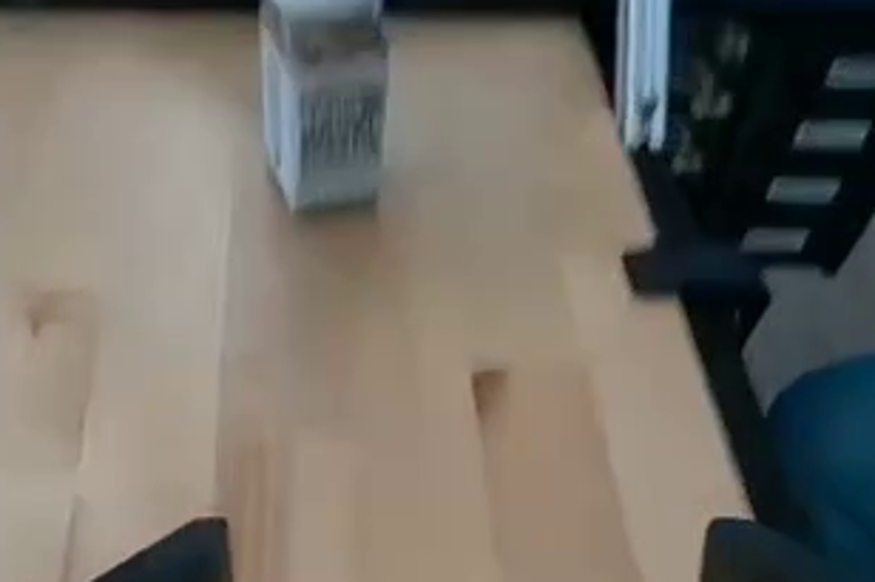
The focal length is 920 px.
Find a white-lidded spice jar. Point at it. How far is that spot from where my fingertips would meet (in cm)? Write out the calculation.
Where the fingertips would meet: at (465, 573), depth ≈ 11.0 cm
White-lidded spice jar: at (325, 52), depth ≈ 34.3 cm
Forward = object depth - fingertip depth = 34.3 - 11.0 = 23.3 cm
Right of the fingertips ≈ -3.0 cm
Down from the fingertips ≈ -15.4 cm
Total distance = sqrt(forward^2 + right^2 + down^2) = sqrt(23.3^2 + (-3.0)^2 + (-15.4)^2) = 28.1 cm
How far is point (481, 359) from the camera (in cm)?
35.6
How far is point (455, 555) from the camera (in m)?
0.304
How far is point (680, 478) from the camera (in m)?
0.327
